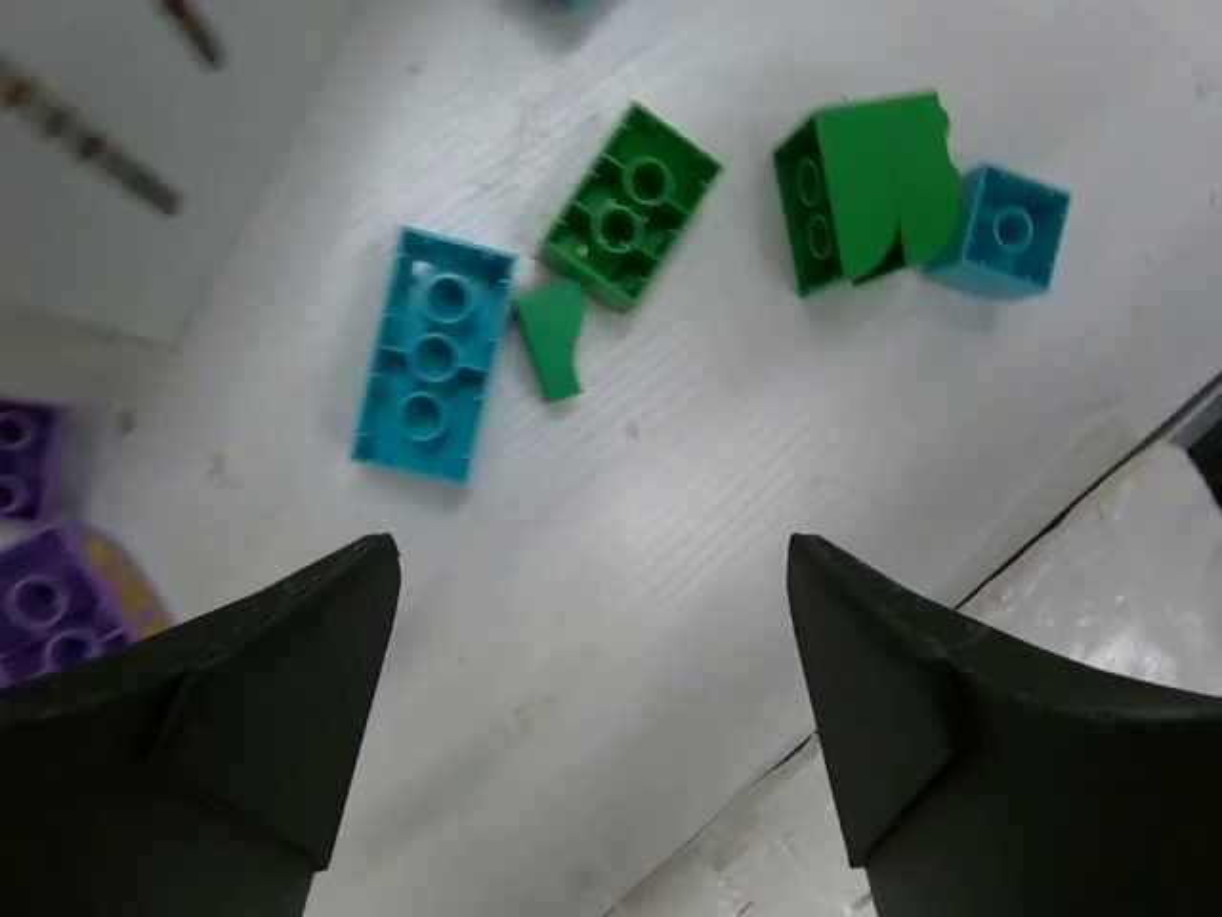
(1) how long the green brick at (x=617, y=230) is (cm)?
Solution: Approximately 5.0 centimeters.
